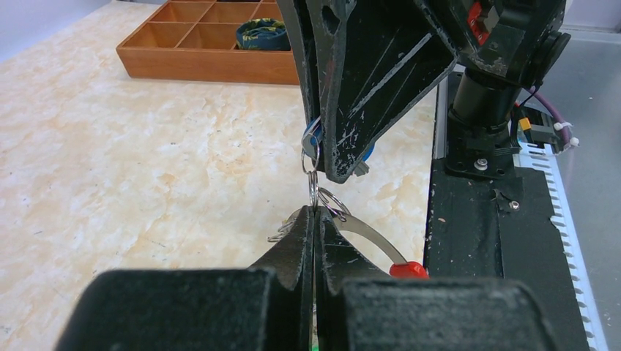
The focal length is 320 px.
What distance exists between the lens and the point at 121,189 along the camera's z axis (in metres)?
0.340

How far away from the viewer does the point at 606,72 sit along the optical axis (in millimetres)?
457

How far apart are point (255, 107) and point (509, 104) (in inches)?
12.06

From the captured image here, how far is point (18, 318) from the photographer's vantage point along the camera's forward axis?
0.254 m

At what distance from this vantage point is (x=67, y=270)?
0.919ft

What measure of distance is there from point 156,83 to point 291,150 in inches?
10.18

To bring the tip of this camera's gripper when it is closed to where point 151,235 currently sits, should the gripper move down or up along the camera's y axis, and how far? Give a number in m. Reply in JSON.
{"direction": "down", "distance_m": 0.038}

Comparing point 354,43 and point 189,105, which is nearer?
point 354,43

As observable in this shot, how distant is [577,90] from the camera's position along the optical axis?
430 mm

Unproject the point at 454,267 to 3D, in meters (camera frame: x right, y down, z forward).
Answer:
(0.120, 0.079, 0.272)

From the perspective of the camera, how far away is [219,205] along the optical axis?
1.061 feet

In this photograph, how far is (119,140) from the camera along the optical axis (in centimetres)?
39.3

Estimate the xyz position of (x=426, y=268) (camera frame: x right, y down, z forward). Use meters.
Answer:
(0.096, 0.080, 0.274)

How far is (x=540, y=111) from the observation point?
408 millimetres

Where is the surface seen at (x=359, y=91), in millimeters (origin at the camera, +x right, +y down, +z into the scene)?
(19, -36, 135)

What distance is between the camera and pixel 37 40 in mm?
591

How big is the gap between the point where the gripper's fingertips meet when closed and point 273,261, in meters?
0.066

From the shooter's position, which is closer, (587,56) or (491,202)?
(491,202)

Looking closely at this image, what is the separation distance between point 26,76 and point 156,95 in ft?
0.784

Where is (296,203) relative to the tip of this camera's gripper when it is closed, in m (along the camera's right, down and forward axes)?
(-0.019, 0.009, 0.174)

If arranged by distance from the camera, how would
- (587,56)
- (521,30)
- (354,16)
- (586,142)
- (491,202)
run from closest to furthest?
(354,16) < (521,30) < (491,202) < (586,142) < (587,56)

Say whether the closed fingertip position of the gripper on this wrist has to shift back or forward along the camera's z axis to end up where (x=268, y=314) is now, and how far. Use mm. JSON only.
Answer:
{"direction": "back", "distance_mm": 114}

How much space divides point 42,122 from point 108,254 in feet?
0.857

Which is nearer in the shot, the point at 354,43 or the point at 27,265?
the point at 354,43

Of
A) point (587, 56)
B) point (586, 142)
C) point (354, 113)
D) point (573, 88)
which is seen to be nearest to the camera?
point (354, 113)

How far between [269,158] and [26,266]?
247mm

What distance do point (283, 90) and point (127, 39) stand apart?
0.250 m
